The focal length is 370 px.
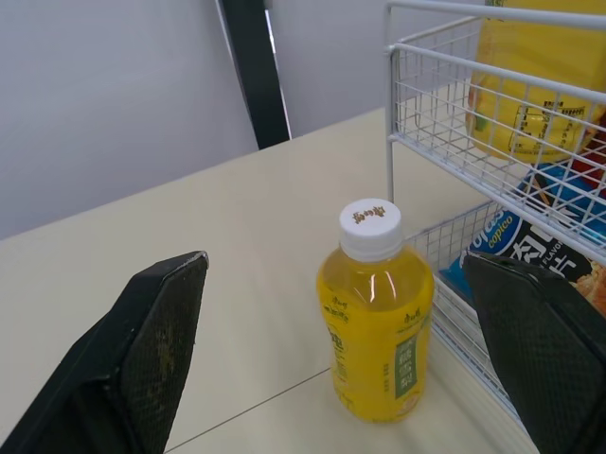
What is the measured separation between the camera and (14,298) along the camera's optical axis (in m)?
0.404

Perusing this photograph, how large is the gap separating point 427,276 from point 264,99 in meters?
0.591

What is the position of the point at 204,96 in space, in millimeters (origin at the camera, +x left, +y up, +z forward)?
(178, 232, 660)

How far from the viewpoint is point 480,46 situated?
189mm

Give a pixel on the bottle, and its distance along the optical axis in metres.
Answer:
(374,323), 0.180 metres

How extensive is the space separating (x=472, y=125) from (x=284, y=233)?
254 mm

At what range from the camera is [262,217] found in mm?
449

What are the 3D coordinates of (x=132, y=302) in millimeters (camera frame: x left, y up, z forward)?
(32, -14, 69)

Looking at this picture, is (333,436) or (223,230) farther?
(223,230)

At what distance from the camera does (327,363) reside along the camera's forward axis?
28.8cm

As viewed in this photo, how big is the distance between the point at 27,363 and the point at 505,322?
0.396 metres

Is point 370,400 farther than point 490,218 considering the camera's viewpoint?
No

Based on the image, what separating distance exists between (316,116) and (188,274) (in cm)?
73.5

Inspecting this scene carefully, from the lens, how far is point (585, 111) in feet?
0.543

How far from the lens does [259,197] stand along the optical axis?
48.6cm

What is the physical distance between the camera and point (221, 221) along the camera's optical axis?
45.7 centimetres

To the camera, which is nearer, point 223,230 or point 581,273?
point 581,273

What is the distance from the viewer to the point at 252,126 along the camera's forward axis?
72.4 centimetres
